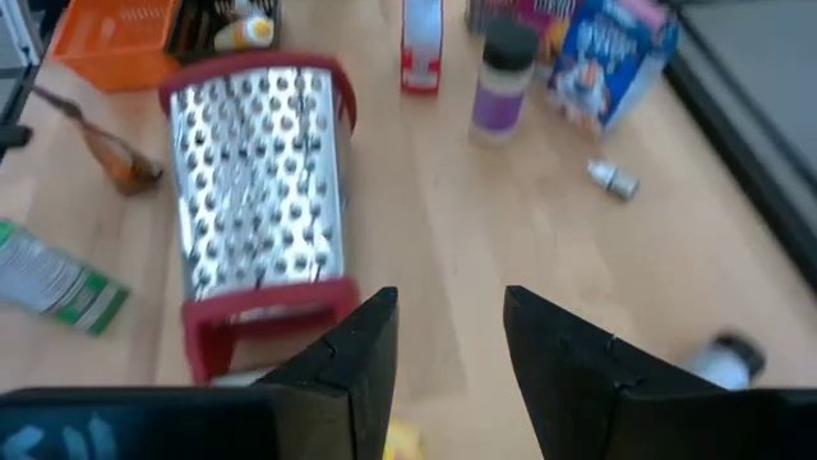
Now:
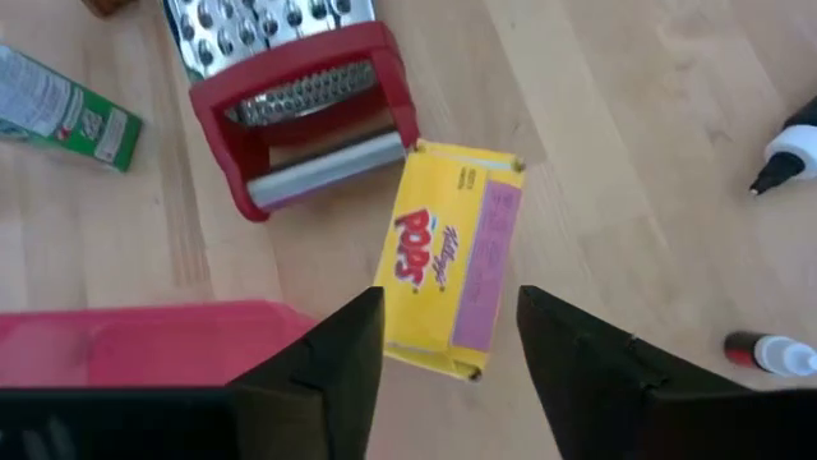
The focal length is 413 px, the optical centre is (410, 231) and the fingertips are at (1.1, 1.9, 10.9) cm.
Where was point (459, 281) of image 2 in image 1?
out of view
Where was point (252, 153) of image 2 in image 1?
[218, 358]
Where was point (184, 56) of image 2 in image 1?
[186, 275]
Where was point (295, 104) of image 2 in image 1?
[267, 312]
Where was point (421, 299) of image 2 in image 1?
out of view
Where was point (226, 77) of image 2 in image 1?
[215, 303]
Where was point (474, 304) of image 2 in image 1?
out of view
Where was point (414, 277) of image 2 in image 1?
out of view
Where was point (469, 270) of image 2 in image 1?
out of view
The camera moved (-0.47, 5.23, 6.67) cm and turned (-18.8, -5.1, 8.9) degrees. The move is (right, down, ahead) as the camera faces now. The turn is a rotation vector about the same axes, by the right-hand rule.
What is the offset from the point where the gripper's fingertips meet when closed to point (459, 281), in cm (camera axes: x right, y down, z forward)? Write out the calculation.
In image 1: out of view, so can't triangulate
Estimated depth: about 13.5 cm
Right of the camera = (x - centre x) * depth / focal length = (459 - 410) * 13.5 / 413 = 1.6 cm
Down from the camera = (y - centre y) * depth / focal length = (281 - 231) * 13.5 / 413 = 1.6 cm
Offset = (right, down, depth) - fingertips = (1.6, 1.6, 13.5) - (1.1, 1.9, 10.9) = (0.5, -0.3, 2.6) cm
Between the fingers? no
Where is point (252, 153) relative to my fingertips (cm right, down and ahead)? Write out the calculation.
In image 1: (218, 358)
Lens distortion: small
Corrected for the turn = (218, 358) rotated by (18.8, 5.1, -8.9) degrees = (280, 240)
Shift in y = 240 - 153 = 87 px
Pixels from centre = 240 - 231 = 9 px
Depth = (focal length * move down - pixels from centre * move ahead) / shift = (413 * 5.23 - 9 * 6.67) / 87 = (2159.99 - 60.03) / 87 = 2099.96 / 87 = 24.1 cm
Right of the camera = (x - centre x) * depth / focal length = (252 - 410) * 24.1 / 413 = -9.2 cm
Down from the camera = (y - centre y) * depth / focal length = (153 - 231) * 24.1 / 413 = -4.6 cm
Offset = (right, down, depth) - fingertips = (-9.2, -4.6, 24.1) - (1.1, 1.9, 10.9) = (-10.3, -6.5, 13.2) cm
Between the fingers? no
